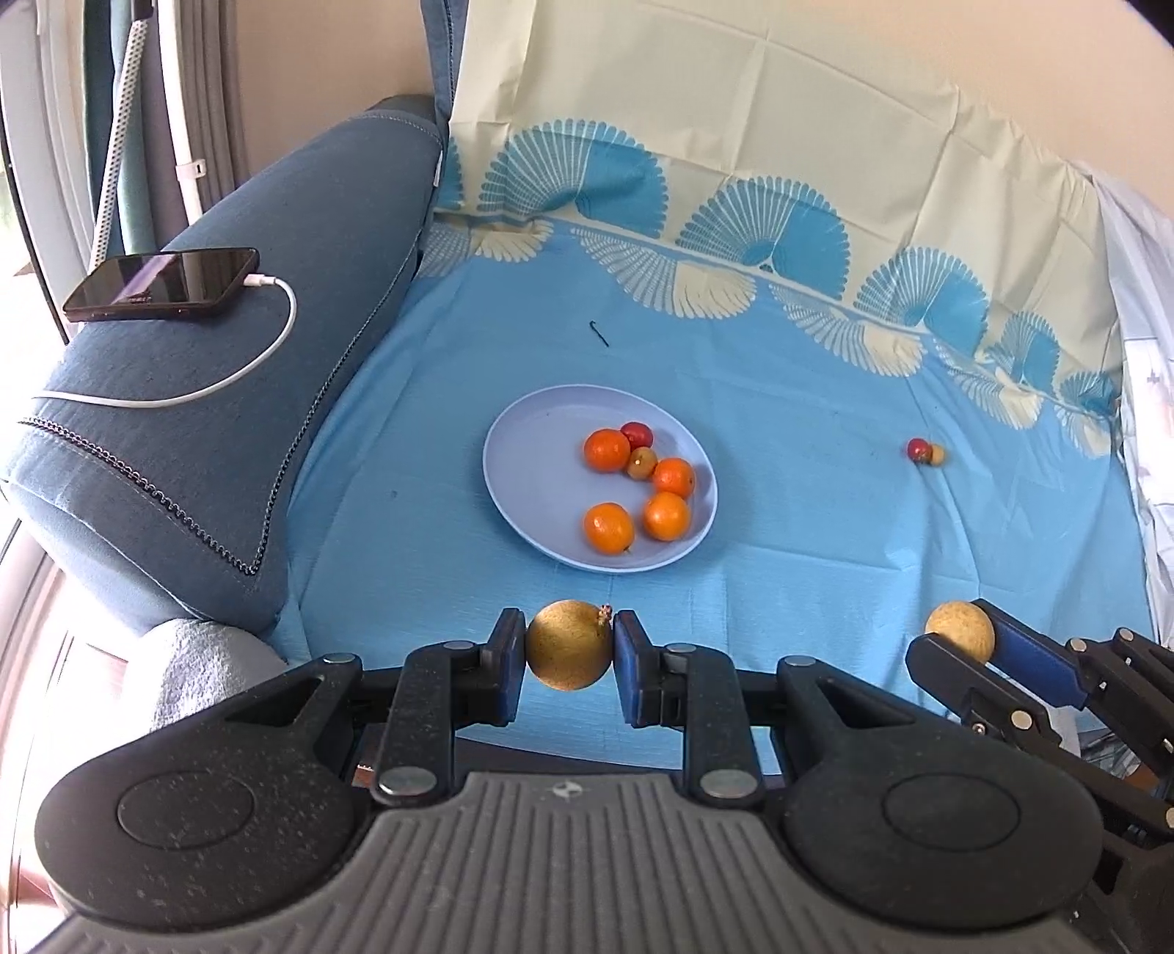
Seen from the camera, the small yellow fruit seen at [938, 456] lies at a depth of 55.2cm.
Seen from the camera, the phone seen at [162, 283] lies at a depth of 28.2cm.
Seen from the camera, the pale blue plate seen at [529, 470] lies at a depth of 44.6cm.
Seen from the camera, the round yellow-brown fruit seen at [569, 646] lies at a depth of 12.8cm.
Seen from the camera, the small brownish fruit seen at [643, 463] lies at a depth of 45.2cm.
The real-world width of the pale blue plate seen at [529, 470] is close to 19.6cm.
